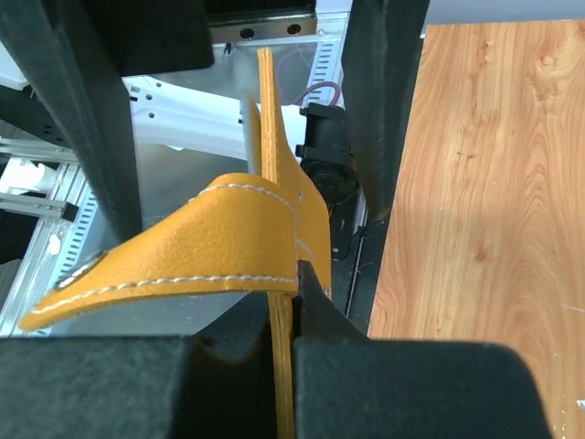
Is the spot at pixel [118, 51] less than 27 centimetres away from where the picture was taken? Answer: Yes
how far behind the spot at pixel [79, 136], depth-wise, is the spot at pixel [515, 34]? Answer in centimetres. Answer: 41.3 centimetres
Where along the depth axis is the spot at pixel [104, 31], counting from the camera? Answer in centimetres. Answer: 14.1 centimetres
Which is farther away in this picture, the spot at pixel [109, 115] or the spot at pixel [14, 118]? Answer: The spot at pixel [14, 118]
